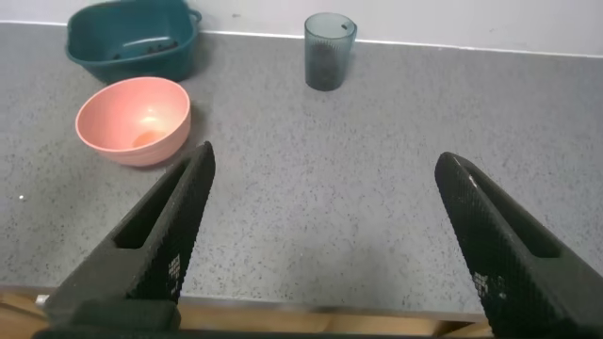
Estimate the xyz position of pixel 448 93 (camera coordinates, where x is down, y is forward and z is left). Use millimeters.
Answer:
(-150, 575, -283)

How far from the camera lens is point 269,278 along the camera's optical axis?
0.354 metres

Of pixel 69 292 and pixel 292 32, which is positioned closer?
pixel 69 292

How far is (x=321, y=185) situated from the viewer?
43.7 centimetres

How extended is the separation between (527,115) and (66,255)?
2.436 feet

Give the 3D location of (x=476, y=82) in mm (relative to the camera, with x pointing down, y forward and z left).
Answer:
(-179, 602, -351)

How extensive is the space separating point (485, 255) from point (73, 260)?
428mm

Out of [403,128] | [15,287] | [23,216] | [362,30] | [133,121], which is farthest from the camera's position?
[362,30]

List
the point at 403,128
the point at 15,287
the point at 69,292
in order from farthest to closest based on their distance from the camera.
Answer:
1. the point at 403,128
2. the point at 15,287
3. the point at 69,292

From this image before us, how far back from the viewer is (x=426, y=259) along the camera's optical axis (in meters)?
0.374

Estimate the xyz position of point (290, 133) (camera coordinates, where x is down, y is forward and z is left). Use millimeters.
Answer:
(-64, 499, 14)

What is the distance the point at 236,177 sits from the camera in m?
0.441

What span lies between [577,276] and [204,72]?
61.9 centimetres

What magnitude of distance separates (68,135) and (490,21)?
2.679 feet

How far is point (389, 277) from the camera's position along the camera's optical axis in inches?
14.16

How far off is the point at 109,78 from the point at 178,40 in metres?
0.185

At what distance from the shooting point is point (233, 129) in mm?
499

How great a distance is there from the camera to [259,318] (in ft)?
1.137

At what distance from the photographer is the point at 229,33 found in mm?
677

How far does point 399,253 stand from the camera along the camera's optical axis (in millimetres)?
378

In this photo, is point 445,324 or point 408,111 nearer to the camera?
point 445,324

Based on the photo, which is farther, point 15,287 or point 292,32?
point 292,32

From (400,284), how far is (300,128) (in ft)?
0.916
